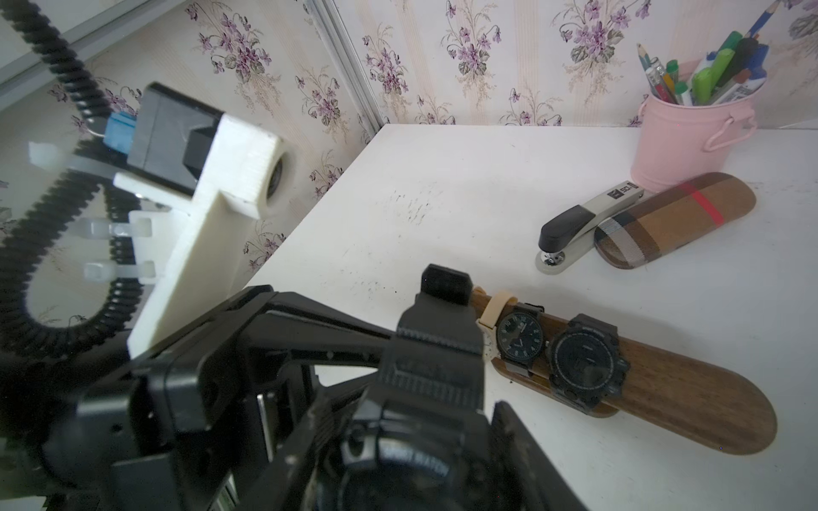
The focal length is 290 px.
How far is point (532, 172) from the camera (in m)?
0.483
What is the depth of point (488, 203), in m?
0.480
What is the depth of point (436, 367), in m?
0.080
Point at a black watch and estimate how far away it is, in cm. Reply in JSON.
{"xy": [589, 368], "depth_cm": 21.5}
